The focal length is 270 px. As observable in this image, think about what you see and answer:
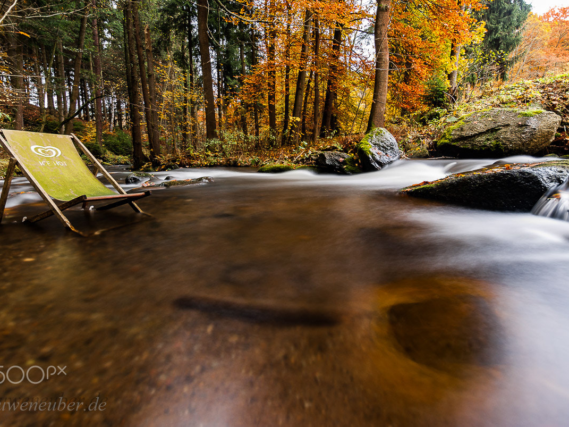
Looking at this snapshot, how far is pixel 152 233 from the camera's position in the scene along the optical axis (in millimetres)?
3400

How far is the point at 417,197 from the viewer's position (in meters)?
5.07

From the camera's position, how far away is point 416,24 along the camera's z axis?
12.9 metres

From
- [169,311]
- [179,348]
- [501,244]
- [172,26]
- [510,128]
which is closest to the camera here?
[179,348]

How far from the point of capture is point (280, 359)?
1358mm

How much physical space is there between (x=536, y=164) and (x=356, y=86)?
11738mm

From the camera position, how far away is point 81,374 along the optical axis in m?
1.24

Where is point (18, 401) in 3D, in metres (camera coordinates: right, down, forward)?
(-1.08, 0.76, 1.10)

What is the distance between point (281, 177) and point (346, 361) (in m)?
7.57

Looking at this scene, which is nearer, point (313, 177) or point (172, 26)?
point (313, 177)

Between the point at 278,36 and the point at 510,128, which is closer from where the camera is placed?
the point at 510,128

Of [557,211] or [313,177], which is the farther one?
[313,177]

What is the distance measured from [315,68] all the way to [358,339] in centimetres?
1169

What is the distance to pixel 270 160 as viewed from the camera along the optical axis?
11746 mm

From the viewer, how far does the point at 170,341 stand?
4.82 ft

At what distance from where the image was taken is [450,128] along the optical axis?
857cm

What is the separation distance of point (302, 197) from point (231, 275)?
3.56 metres

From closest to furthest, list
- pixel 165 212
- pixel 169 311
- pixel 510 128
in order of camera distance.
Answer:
1. pixel 169 311
2. pixel 165 212
3. pixel 510 128

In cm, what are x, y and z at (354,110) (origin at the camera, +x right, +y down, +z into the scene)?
(456, -671, 1747)

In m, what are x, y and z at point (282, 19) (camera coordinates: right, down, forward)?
(-0.07, -7.98, 11.06)

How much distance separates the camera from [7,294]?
6.23 feet

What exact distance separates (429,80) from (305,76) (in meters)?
5.89

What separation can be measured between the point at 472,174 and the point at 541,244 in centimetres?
196
